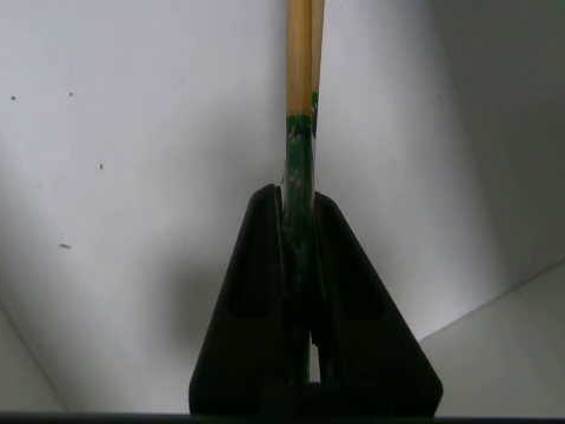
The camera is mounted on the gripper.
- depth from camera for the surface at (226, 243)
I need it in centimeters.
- Approximately 16.7 centimeters.
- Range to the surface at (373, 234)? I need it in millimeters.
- Roughly 186 millimeters.
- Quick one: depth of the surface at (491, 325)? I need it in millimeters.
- Depth: 198 millimeters.
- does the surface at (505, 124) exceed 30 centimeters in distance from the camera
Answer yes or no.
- No
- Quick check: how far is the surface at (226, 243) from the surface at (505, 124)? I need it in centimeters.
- It comes to 15.1 centimeters.
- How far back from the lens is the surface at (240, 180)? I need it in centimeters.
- About 16.6 centimeters from the camera.
